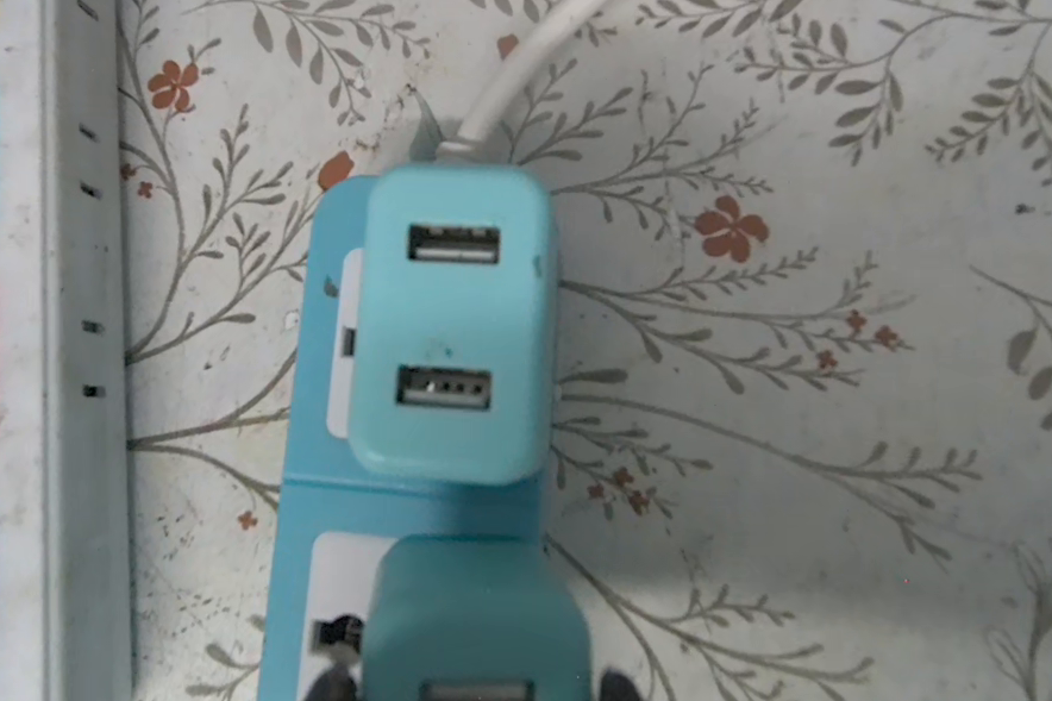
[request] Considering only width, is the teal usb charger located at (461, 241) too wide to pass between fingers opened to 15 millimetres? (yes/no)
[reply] yes
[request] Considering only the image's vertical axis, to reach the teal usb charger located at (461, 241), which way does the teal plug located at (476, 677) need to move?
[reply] up
